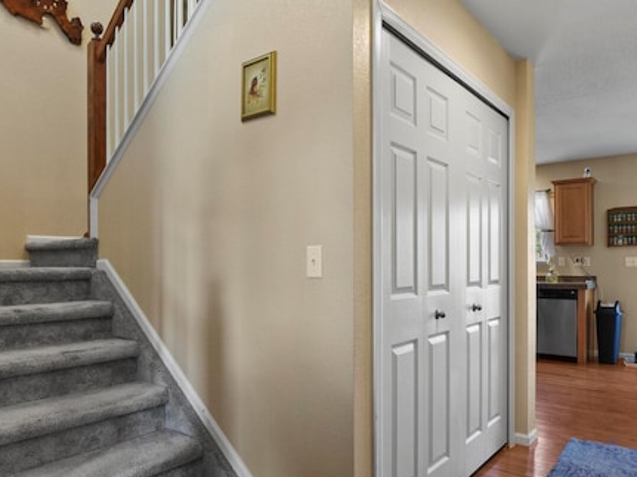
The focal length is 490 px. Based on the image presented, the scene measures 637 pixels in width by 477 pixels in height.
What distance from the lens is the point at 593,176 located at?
6387 millimetres

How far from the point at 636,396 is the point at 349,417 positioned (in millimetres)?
3840

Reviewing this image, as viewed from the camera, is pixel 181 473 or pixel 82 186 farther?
pixel 82 186

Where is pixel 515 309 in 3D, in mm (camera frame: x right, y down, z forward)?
(1264, 461, 3162)

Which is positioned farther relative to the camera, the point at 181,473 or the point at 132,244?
the point at 132,244

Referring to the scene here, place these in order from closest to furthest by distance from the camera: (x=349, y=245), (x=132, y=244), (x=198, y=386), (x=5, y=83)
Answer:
(x=349, y=245) < (x=198, y=386) < (x=132, y=244) < (x=5, y=83)

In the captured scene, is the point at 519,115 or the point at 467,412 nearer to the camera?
the point at 467,412

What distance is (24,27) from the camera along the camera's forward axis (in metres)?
3.33

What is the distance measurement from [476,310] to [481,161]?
0.84 meters

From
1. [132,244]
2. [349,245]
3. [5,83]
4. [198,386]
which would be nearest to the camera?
[349,245]

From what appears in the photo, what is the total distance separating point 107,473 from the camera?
69.6 inches

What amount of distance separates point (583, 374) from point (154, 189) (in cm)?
484

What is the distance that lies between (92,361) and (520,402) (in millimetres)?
2555

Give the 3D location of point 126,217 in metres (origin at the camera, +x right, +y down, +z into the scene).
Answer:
(-1.04, -0.11, 2.65)

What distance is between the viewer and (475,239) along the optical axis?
2.70m

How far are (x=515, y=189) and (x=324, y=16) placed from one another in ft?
6.31

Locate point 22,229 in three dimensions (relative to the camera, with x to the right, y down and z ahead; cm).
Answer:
(-199, -6, 330)

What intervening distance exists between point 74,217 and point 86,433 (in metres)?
2.06

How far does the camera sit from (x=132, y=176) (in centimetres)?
264

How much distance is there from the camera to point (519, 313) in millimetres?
3164

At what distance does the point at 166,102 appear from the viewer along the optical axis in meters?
2.47

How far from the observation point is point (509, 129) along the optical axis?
10.4 ft

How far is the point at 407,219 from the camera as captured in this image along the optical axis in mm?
2079
